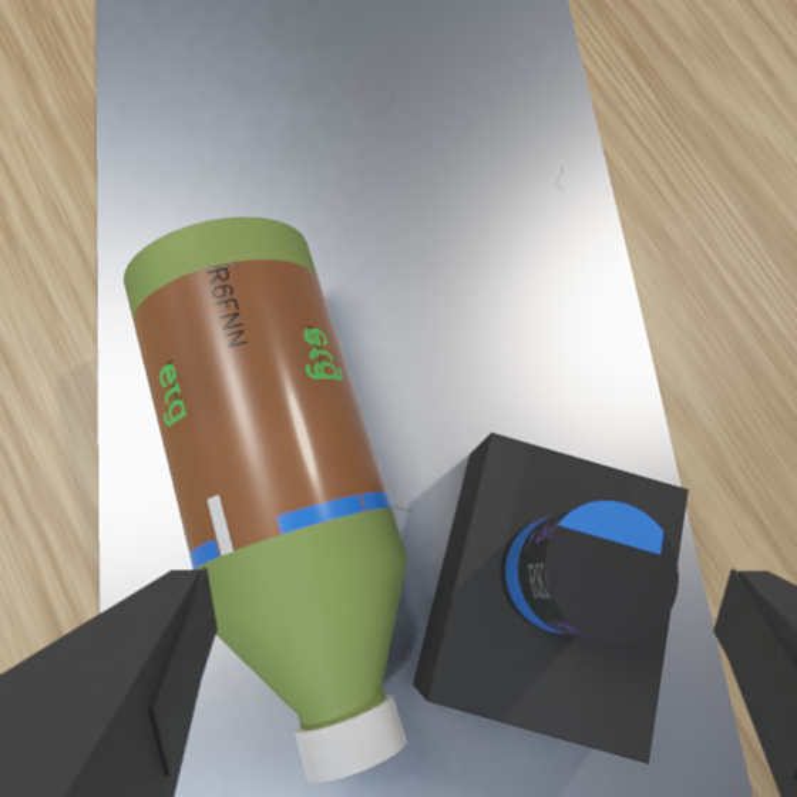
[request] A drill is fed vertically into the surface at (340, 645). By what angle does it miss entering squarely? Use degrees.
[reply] 32
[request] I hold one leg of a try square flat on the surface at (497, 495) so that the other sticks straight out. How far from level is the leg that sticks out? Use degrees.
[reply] 90
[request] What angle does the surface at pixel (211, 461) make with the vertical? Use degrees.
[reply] 60
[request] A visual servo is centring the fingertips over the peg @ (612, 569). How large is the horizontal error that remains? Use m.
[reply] 0.05
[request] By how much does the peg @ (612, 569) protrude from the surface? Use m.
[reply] 0.05
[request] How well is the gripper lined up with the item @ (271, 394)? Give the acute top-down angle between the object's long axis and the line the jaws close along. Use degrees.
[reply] 72
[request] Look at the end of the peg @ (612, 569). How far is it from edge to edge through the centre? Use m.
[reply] 0.03
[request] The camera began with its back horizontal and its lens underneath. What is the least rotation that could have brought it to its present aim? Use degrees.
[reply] 17
